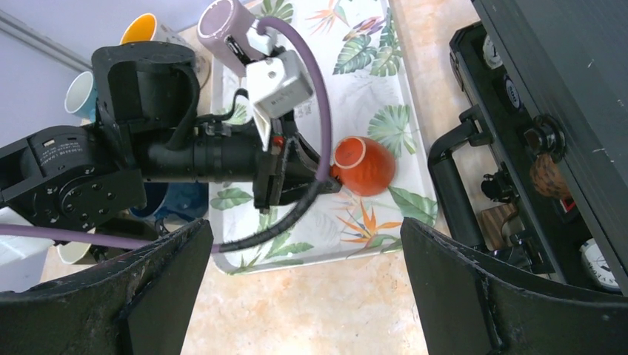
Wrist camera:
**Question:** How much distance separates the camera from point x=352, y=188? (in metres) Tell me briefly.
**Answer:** Roughly 0.356m.

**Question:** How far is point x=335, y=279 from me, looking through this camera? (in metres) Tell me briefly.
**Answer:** 0.374m or so.

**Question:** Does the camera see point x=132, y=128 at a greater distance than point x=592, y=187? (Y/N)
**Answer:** Y.

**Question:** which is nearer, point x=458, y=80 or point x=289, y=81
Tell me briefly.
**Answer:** Closer: point x=289, y=81

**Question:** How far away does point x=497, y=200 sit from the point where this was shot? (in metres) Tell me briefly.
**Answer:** Close to 0.286m.

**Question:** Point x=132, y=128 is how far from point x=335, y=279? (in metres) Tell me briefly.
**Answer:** They're about 0.261m apart.

